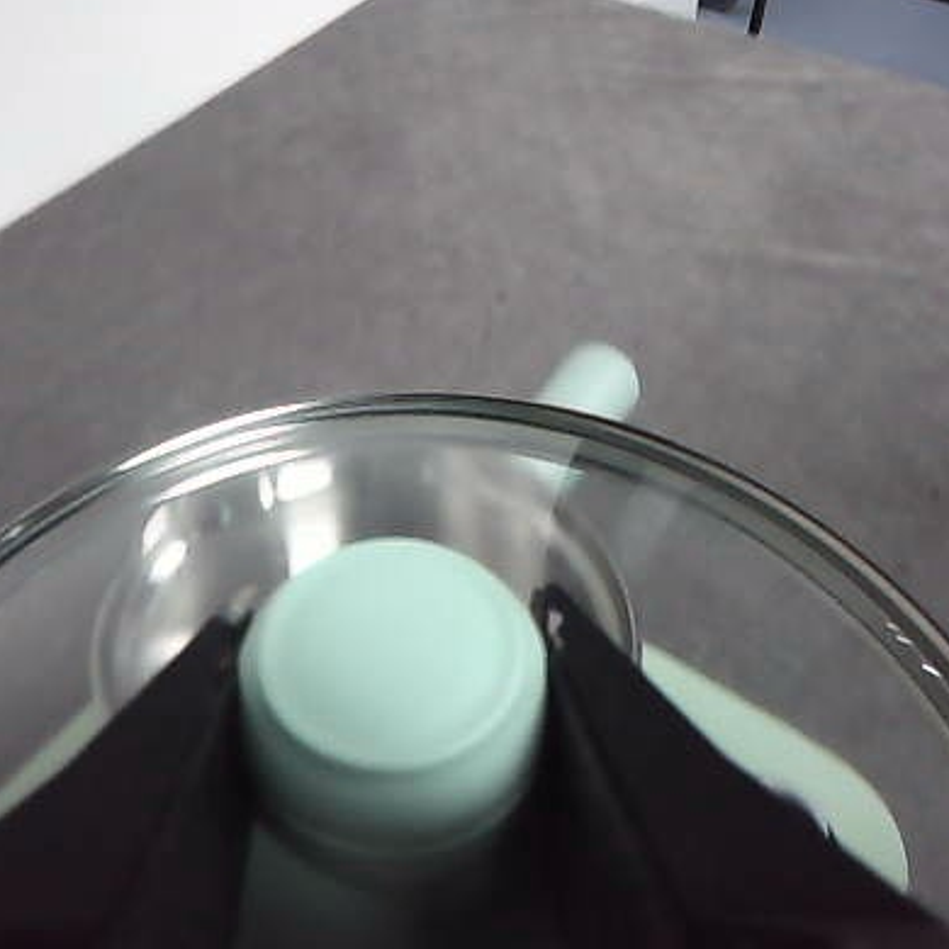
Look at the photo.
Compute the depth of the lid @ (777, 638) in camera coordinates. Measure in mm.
166mm.
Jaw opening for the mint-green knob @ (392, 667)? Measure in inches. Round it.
1in.
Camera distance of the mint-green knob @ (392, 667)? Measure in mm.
103mm.
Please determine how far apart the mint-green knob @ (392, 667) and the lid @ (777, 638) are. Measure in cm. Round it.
9cm.
